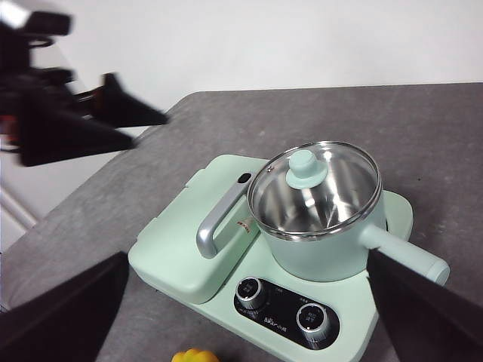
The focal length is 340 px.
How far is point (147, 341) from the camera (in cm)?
49.1
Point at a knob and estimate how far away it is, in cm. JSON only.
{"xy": [312, 320], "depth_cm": 35.4}
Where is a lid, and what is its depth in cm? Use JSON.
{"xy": [321, 186], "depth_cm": 37.9}
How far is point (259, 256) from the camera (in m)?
0.462
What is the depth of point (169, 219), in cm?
53.2
